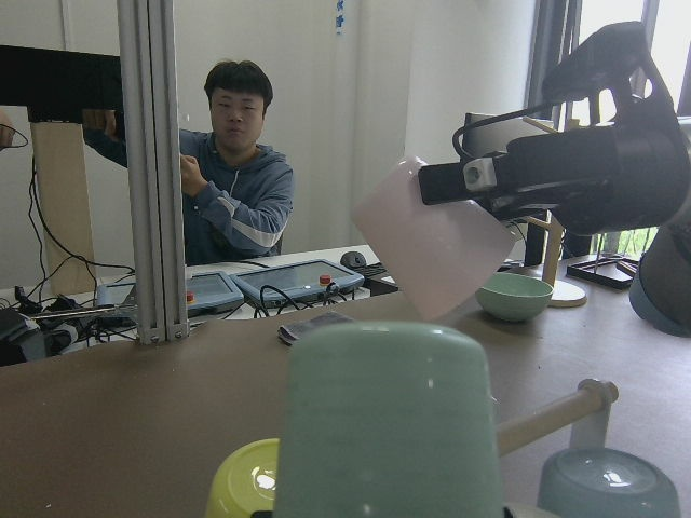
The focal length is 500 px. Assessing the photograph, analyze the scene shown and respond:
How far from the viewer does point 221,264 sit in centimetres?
144.2

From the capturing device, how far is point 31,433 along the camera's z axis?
50.2cm

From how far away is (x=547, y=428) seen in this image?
0.838 feet

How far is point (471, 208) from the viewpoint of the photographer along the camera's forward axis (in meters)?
0.300

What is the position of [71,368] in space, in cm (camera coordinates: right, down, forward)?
(-34.7, 13.5, 63.4)

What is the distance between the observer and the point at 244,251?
151.8 centimetres

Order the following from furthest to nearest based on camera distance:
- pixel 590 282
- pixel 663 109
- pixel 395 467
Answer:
pixel 590 282 → pixel 663 109 → pixel 395 467

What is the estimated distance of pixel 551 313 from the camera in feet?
2.974

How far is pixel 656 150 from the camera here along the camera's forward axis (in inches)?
11.23

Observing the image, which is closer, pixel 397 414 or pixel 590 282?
pixel 397 414

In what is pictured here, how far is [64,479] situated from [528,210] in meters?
0.445

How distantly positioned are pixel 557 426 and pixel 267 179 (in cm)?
143.2

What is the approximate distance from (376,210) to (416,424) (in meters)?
0.218

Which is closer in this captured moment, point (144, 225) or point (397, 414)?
point (397, 414)

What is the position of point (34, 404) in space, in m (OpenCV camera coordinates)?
(-0.345, 0.157, 0.553)

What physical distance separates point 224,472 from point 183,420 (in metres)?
0.346

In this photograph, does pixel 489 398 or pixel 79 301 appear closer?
pixel 489 398

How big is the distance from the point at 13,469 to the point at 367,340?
1.603 feet

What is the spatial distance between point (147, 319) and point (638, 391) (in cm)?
65.5

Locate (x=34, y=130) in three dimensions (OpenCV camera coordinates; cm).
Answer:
(-68.0, -28.8, 109.1)

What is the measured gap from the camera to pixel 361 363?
0.104 metres

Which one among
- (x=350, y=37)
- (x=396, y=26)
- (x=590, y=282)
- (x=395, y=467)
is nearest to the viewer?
(x=395, y=467)

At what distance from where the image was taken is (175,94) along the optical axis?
643 millimetres
